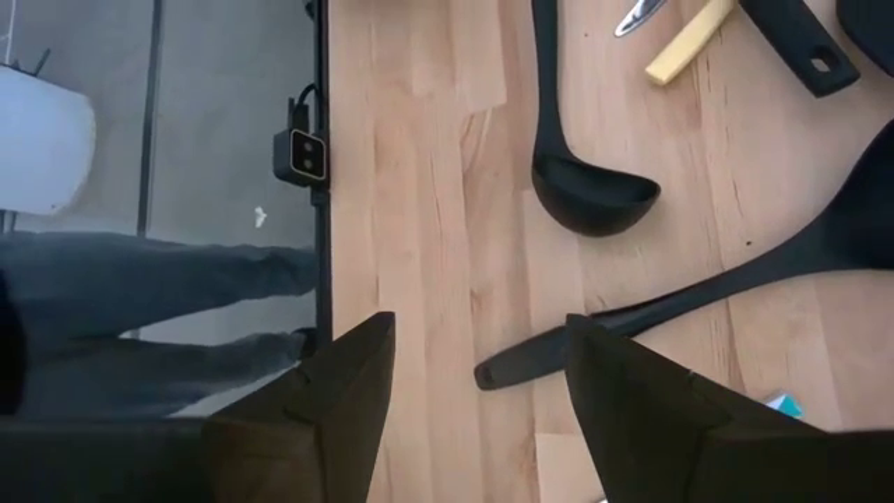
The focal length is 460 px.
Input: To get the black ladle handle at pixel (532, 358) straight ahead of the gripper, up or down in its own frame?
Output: down
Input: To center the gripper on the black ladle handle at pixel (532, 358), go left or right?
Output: right
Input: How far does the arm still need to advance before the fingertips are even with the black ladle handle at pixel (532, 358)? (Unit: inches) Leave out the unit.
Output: 7.5
